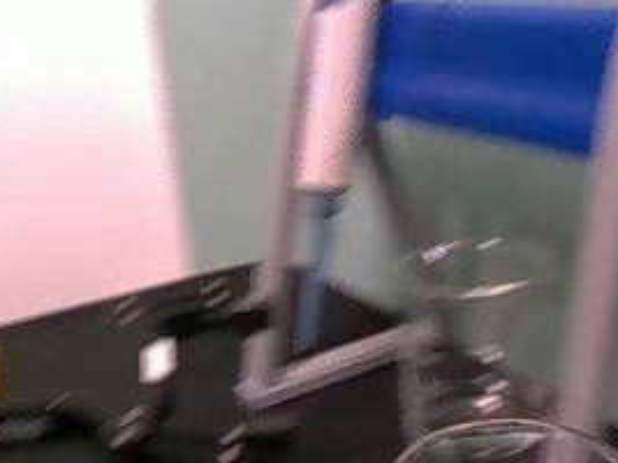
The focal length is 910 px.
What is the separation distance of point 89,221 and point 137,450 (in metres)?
0.765

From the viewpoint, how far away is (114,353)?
416 millimetres

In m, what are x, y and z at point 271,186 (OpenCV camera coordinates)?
(-0.033, -0.044, 0.919)

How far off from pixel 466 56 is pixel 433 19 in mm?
36

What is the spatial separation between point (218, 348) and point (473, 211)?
0.750 ft

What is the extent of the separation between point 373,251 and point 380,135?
194 mm

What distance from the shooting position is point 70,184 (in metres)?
1.102

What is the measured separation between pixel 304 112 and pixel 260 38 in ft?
1.110

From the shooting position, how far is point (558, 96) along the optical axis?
0.407 metres

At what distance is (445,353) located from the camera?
507 mm

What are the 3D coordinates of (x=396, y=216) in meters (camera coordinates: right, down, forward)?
(0.064, -0.011, 0.657)

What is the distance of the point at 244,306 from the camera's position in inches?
17.75

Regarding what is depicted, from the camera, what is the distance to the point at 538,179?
22.89 inches

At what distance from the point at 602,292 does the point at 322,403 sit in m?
0.291

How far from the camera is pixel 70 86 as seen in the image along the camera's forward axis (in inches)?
42.30

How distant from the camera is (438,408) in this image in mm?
524

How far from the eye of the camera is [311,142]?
1.768 feet

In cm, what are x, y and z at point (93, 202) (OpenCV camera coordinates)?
(-24.4, -3.3, 111.8)
